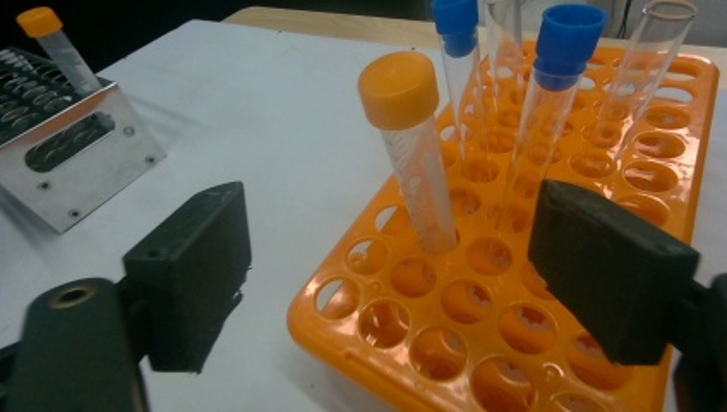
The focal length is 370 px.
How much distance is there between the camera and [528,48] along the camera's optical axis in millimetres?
250

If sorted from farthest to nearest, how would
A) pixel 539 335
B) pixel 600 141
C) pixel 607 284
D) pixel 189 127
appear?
pixel 189 127
pixel 600 141
pixel 539 335
pixel 607 284

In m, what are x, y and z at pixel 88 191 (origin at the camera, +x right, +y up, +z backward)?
(-0.216, 0.011, -0.291)

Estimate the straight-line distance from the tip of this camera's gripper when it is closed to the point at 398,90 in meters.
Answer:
0.04

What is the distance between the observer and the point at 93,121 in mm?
287

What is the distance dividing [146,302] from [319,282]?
0.313ft

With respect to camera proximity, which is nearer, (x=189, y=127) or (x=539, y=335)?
(x=539, y=335)

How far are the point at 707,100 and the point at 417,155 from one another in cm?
17.7

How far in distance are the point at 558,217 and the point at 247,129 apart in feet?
0.99

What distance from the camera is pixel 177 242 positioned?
6.8cm

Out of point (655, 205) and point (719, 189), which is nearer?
point (655, 205)

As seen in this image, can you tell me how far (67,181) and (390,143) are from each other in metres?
0.28

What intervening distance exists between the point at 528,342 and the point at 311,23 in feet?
1.73

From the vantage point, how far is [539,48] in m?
0.11

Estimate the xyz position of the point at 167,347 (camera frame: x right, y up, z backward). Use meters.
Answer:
(-0.036, -0.026, -0.068)

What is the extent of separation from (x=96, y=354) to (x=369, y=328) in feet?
0.34

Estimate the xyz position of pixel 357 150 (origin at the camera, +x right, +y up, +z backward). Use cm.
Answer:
(-0.4, 4.3, -29.0)

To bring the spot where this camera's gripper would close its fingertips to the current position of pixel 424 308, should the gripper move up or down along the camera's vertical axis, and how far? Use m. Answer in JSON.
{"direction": "down", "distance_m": 0.032}

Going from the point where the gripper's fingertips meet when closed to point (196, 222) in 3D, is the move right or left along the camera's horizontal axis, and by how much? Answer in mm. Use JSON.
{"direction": "left", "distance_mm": 42}

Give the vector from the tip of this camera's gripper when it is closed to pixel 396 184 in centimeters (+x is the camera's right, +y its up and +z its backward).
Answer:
(0.8, 1.7, -7.6)

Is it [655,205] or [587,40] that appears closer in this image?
[587,40]

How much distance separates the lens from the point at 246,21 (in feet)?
1.93

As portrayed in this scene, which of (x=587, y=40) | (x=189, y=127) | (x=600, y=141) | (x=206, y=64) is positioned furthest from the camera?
(x=206, y=64)

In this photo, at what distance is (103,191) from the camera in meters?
0.30

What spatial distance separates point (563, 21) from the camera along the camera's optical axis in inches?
4.14

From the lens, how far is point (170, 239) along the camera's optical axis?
69mm

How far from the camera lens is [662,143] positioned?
0.17m
